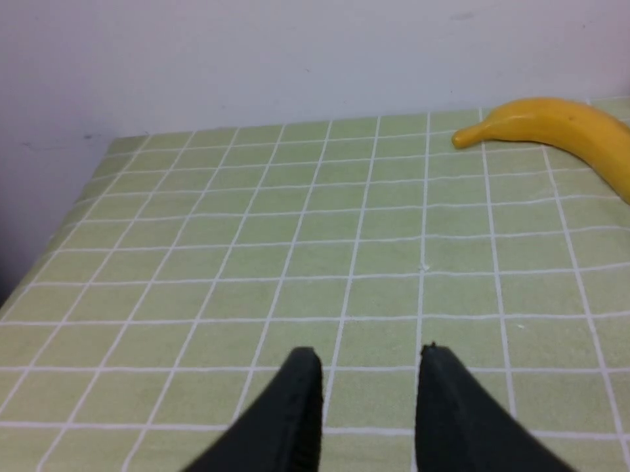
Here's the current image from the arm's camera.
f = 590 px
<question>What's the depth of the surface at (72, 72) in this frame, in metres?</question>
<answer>Approximately 0.611 m.</answer>
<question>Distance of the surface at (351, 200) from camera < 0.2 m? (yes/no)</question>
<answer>No.</answer>
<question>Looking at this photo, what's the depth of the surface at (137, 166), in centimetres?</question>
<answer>Approximately 58.0 cm.</answer>
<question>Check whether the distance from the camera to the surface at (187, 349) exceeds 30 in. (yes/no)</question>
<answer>No.</answer>
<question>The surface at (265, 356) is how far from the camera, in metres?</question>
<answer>Approximately 0.352 m.</answer>
